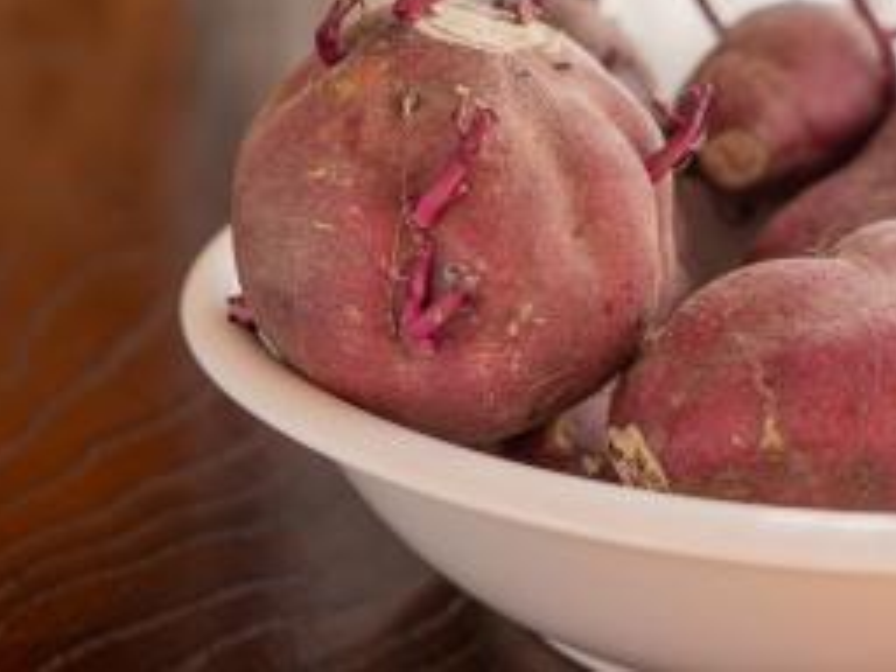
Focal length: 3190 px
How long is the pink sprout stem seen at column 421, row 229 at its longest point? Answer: about 4.8 centimetres
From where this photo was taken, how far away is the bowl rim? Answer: about 57.7 centimetres
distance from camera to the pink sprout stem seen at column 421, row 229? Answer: about 62.1 centimetres
